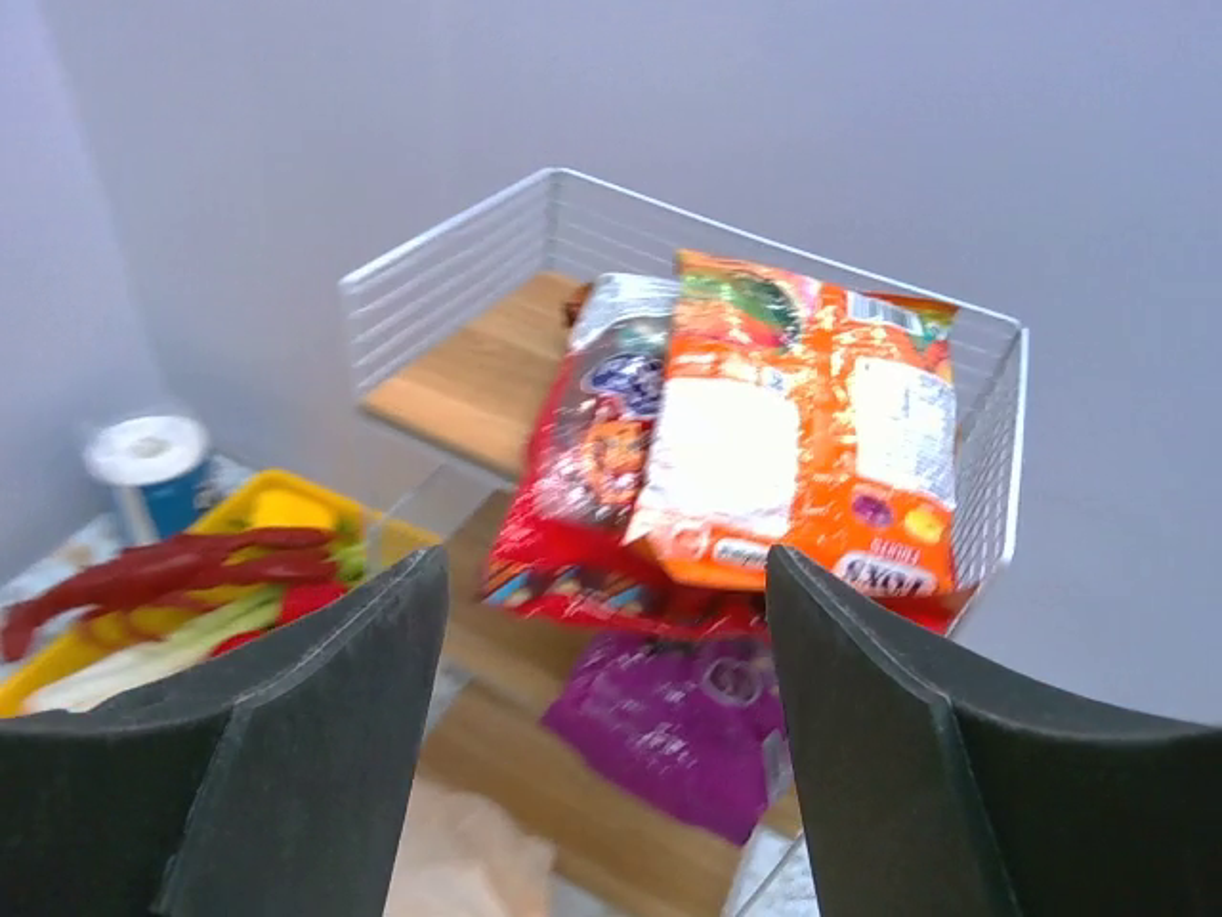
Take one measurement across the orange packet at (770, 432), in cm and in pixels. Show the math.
True size ≈ 12.1 cm
Edges: (662, 412), (951, 467)
Size in the image = √((951 − 662)² + (467 − 412)²) = 294 px
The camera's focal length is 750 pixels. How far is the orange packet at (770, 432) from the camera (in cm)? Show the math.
Depth = focal length × true size ÷ size in the image = 750 × 12.1 ÷ 294 = 30.9 cm
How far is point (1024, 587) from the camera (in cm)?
63.0
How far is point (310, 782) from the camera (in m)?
0.084
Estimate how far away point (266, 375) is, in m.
0.825
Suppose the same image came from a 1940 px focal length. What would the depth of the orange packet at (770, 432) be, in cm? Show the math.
Depth = focal length × true size ÷ size in the image = 1940 × 12.1 ÷ 294 = 79.8 cm
